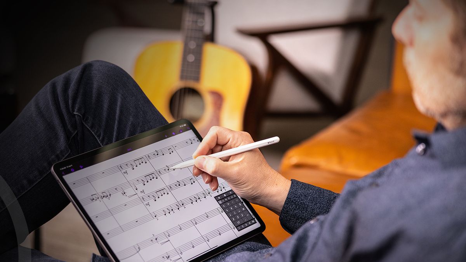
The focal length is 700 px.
- What's the distance from my viewpoint to the guitar body? Answer in a sentence.
- I'd say 186.8 centimetres.
- Could you tell me how far apart the guitar body @ (209, 85) and the tablet @ (154, 200) really are? Tell me briefly.
- Approximately 80.3 centimetres.
- Need the closer of the orange cushion @ (362, 137) and point (453, 139) to the camera. Tell me briefly.
- Point (453, 139), I think.
- Camera-wise, the tablet or point (390, 216), which is closer? Tell me briefly.
- Point (390, 216), I think.
- Give me the depth of point (173, 154). Answer in a sentence.
- Point (173, 154) sits about 113.7 centimetres away.
- From the orange cushion @ (362, 137), how far is point (453, 139)? Tell me briefly.
- approx 63.8 centimetres
- What's the distance from my viewpoint to point (332, 74)? Tell me briefly.
- Close to 206.7 centimetres.
